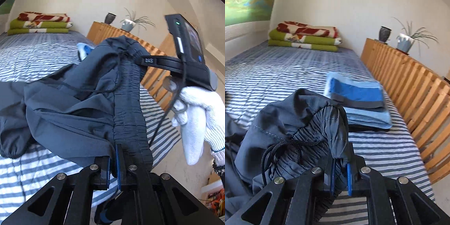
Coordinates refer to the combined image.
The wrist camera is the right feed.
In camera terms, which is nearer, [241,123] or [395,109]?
[241,123]

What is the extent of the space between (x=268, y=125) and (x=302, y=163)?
0.065 meters

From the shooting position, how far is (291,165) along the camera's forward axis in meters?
0.126

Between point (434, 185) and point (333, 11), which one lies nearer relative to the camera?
point (434, 185)

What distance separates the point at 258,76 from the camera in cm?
55.1

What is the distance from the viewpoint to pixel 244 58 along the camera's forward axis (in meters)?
0.762

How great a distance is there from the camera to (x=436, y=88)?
349 mm

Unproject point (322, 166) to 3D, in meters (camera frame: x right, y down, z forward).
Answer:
(-0.011, 0.040, 0.085)

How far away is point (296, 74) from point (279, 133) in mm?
575

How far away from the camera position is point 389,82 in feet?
2.291

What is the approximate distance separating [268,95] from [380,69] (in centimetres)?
76.7

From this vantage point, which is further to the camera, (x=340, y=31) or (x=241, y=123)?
(x=340, y=31)

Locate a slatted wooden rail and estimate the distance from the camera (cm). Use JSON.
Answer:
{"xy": [429, 96], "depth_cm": 38.7}

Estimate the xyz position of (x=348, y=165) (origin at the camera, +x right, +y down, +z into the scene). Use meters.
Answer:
(0.008, 0.040, 0.085)

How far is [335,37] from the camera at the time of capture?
3.825 ft

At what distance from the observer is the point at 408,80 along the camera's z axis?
1.731 ft

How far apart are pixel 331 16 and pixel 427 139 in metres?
1.747

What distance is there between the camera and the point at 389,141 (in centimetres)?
39.6
